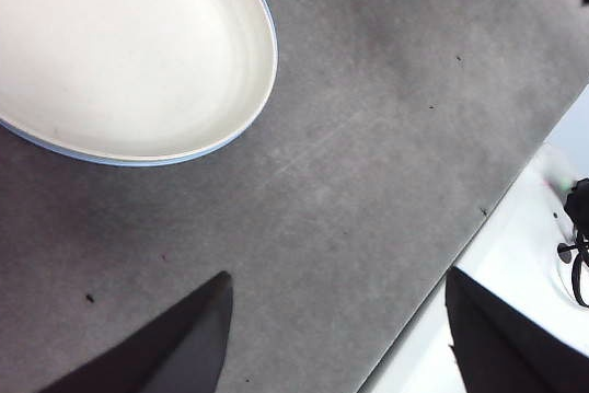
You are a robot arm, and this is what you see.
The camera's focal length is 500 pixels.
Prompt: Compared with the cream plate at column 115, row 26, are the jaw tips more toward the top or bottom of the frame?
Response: The jaw tips are closer to the bottom edge than the cream plate at column 115, row 26.

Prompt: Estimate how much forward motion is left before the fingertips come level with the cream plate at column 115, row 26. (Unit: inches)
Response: Depth-wise, along the approach, the cream plate at column 115, row 26 lies in front of the fingers by 8.5 inches.

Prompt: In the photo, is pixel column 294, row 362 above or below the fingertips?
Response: In the photo, pixel column 294, row 362 is below the fingertips.

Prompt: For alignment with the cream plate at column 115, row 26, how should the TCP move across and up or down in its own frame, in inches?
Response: To center the cream plate at column 115, row 26 on the tool axis, the gripper moves 5.5 inches to the left and 1.7 inches up.

